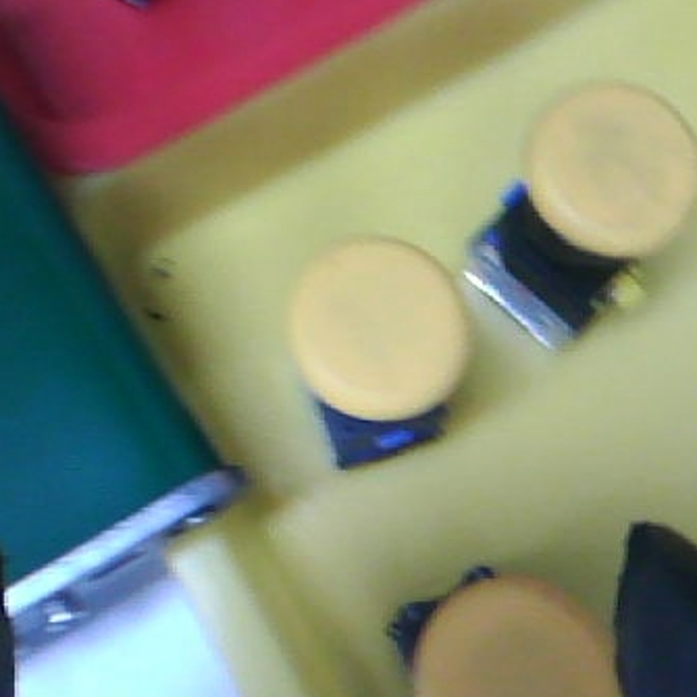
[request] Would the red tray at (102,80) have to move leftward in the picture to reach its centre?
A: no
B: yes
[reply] A
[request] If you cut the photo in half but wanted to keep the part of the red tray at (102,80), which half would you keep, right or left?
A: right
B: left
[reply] B
